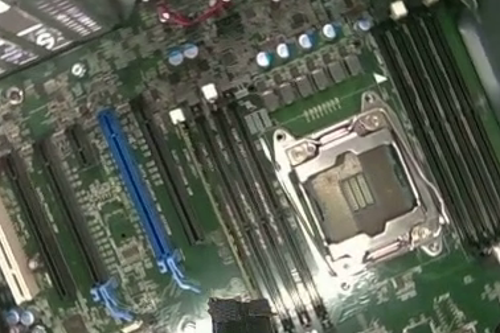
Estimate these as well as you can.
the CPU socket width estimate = 0.077 metres.
